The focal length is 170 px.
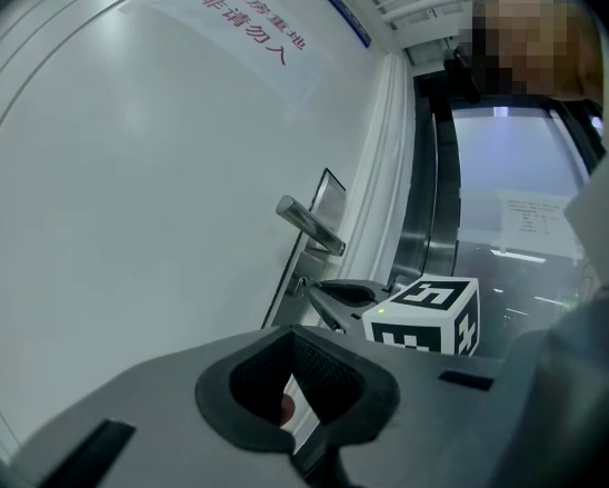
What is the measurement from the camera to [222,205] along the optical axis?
0.579ft

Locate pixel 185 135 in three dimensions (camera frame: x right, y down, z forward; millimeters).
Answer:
(-124, -117, 133)

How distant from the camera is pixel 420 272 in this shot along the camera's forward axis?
528 millimetres

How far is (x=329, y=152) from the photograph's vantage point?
28.7cm

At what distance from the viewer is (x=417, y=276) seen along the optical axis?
51.8 cm

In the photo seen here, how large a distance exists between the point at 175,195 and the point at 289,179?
0.502 ft

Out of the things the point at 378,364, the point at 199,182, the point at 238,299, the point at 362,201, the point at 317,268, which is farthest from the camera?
the point at 362,201

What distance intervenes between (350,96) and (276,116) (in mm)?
250

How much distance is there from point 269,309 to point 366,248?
22.0 centimetres

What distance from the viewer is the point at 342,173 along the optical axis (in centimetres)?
32.0

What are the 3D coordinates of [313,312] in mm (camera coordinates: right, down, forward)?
(18, 124, 290)

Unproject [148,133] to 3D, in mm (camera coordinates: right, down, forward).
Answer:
(-152, -112, 107)

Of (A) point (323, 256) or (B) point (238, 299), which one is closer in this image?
(B) point (238, 299)

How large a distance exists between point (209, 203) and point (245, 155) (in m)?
0.08

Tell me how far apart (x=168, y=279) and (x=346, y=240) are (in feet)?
0.93

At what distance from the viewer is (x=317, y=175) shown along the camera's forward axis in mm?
273

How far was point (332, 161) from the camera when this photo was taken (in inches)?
11.62

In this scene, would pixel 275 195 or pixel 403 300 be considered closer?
pixel 403 300

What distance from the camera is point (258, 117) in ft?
0.61

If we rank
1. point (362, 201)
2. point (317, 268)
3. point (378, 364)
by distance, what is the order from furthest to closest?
point (362, 201), point (317, 268), point (378, 364)

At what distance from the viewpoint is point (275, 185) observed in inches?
8.69

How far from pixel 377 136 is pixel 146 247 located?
49.4cm
